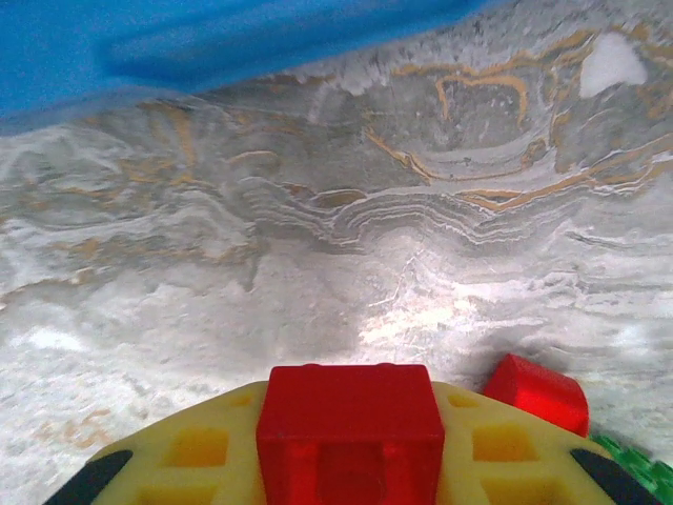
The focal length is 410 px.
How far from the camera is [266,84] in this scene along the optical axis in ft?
0.396

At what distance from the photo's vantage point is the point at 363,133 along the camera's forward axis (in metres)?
0.127

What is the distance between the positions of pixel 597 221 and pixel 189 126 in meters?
0.138

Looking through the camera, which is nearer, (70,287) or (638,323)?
(70,287)

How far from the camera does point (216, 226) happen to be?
13.2 centimetres

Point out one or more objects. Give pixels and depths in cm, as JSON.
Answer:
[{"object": "red lego", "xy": [350, 416], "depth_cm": 6.3}, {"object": "blue containers", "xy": [158, 42], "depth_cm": 6.8}]

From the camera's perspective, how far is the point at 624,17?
0.404ft

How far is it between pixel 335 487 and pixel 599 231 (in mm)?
129

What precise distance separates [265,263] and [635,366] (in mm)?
149

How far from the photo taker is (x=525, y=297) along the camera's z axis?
14.8 centimetres

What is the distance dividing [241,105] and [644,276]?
0.152m

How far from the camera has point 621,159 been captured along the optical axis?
0.136 metres

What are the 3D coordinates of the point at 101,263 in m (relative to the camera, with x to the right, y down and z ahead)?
(-0.078, 0.003, 0.132)

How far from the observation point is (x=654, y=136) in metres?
0.135

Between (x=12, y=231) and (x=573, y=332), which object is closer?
(x=12, y=231)

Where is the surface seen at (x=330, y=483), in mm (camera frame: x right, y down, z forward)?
(-2, 35, 62)

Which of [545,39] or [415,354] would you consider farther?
[415,354]

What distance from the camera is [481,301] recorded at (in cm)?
14.7
